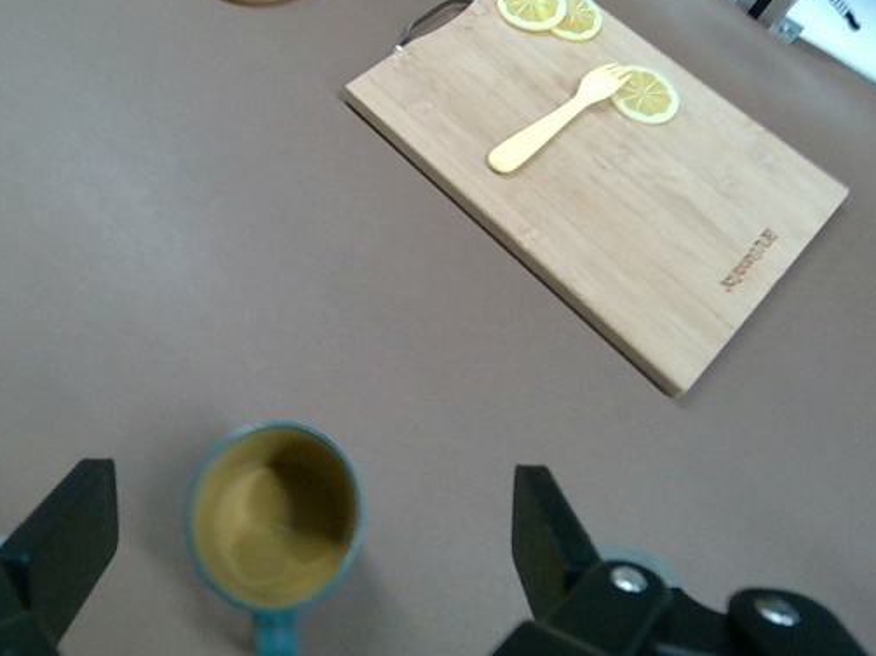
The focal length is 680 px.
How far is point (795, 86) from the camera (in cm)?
58.1
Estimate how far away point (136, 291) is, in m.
0.453
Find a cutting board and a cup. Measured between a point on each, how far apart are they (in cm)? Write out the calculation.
Cutting board: at (669, 225), depth ≈ 49.5 cm
Cup: at (274, 508), depth ≈ 39.6 cm
Offset across the image ≈ 32.6 cm
Depth offset = 49.5 - 39.6 = 9.9 cm
Straight-line distance = sqrt(offset across the image^2 + depth offset^2) = sqrt(32.6^2 + 9.9^2) = 34.1 cm
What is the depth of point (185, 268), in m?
0.463
